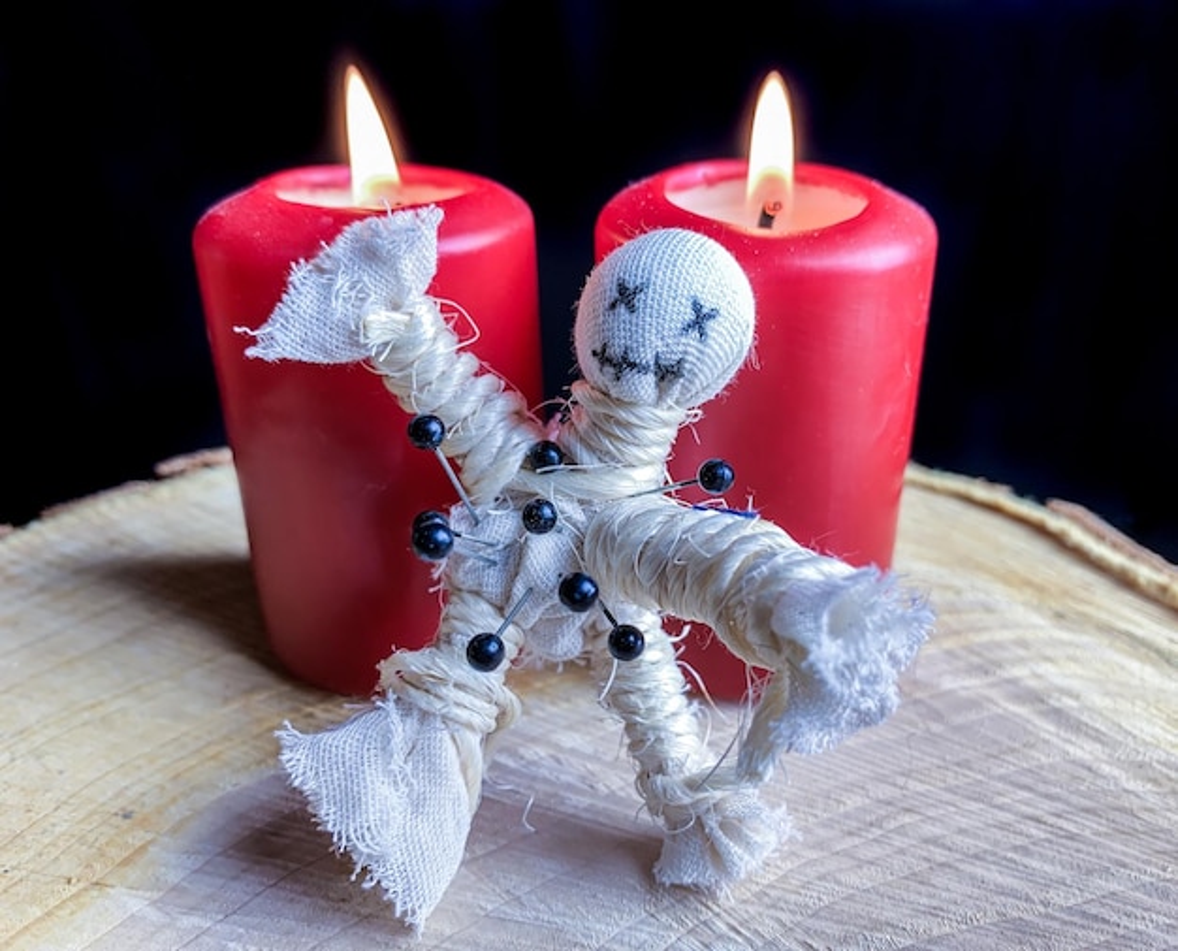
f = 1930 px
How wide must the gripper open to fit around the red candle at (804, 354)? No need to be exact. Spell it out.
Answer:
Two inches.
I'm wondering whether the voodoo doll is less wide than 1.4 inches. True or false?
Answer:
False.
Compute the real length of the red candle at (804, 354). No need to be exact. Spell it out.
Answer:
Three inches.
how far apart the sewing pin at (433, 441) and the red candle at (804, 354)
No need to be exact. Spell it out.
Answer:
Two inches.
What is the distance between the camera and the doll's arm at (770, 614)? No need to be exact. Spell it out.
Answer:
Eight inches.
